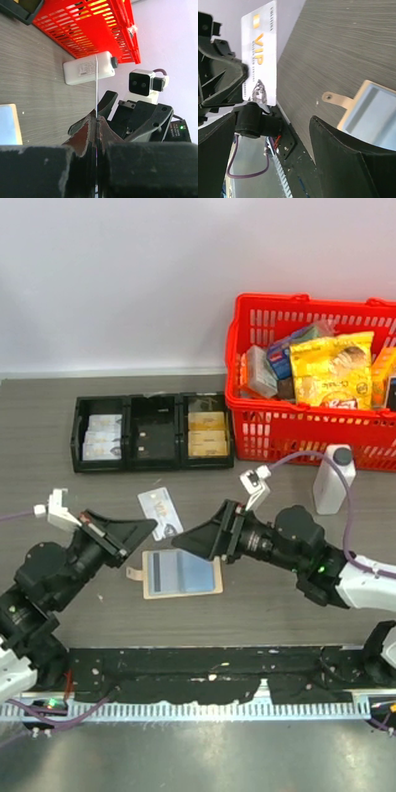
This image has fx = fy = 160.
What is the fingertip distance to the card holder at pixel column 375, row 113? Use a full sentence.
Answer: Distance from the claw tips to the card holder at pixel column 375, row 113 is estimated at 18.4 centimetres.
